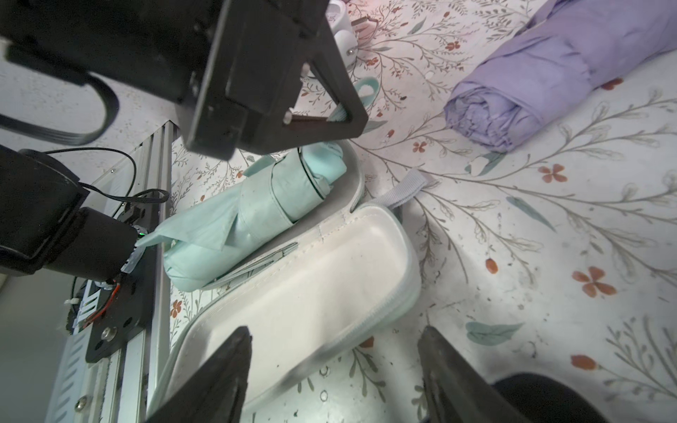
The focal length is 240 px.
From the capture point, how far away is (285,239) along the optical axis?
0.660 ft

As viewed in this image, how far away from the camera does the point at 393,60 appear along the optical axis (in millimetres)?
276

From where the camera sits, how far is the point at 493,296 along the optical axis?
130mm

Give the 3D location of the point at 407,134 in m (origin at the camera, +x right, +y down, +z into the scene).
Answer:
(0.064, -0.061, 0.212)

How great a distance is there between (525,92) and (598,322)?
4.59 inches

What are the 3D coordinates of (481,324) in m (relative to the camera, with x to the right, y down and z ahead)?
(0.078, 0.058, 0.126)

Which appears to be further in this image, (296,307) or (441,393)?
(296,307)

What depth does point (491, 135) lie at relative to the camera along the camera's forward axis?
153 millimetres

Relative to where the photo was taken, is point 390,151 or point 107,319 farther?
point 107,319

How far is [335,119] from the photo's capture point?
0.13 m

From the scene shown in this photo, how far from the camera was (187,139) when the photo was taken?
0.08m

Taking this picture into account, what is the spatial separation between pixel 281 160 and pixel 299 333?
0.383 feet

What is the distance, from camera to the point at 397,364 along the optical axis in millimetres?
133

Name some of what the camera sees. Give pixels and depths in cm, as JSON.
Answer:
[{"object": "mint green umbrella", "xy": [234, 227], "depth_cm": 18.1}, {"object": "open mint green sleeve", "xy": [315, 289], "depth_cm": 16.5}]

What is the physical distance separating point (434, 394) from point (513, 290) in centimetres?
7.8

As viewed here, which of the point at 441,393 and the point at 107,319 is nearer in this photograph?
the point at 441,393

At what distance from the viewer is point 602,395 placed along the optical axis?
0.324 feet

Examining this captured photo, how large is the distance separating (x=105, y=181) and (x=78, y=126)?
0.10 meters
